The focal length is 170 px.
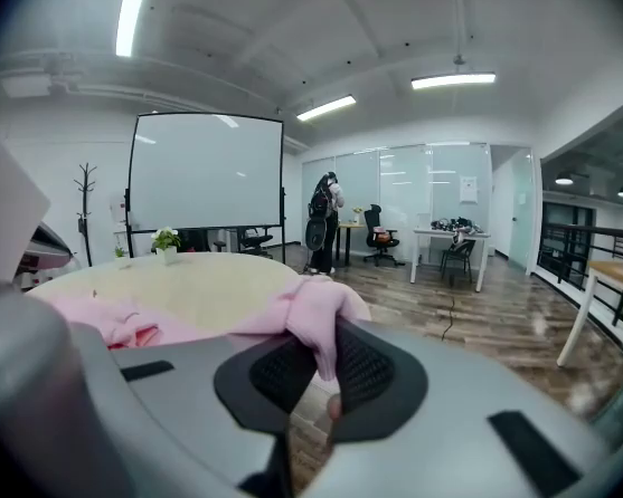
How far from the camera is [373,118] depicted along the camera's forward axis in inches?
114.21

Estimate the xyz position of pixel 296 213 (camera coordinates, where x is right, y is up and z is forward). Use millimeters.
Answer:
(-414, 982, 4646)

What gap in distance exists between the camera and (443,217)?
2.504 meters

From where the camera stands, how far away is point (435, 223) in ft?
6.661

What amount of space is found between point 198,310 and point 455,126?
404.2 centimetres

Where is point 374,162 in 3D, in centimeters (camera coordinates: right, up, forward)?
(131.3, 183.7, 314.7)

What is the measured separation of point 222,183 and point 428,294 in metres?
2.387

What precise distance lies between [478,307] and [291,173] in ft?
15.340

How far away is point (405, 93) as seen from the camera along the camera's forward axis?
2309mm

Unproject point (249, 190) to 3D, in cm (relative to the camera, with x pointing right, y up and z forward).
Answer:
(-47.7, 44.2, 121.7)

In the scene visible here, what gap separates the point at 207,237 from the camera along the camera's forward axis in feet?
5.447

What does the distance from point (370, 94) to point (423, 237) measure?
3.161m

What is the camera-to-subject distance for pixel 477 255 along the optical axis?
7.074ft

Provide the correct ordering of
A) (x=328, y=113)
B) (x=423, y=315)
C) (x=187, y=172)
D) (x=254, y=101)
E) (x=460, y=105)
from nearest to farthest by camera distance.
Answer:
(x=187, y=172), (x=423, y=315), (x=460, y=105), (x=254, y=101), (x=328, y=113)

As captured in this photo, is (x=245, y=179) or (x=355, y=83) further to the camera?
(x=355, y=83)

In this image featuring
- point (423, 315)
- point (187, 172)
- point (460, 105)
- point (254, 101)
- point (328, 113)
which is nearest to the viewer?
point (187, 172)

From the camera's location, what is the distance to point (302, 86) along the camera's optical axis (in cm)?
266.5

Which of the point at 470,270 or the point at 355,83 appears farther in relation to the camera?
the point at 355,83

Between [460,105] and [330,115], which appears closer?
[460,105]

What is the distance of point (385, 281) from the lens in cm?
221.4

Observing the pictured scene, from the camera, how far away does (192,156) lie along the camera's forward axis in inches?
38.89

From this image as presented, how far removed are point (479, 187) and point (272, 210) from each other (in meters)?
3.359

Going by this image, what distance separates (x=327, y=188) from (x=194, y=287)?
2.175m
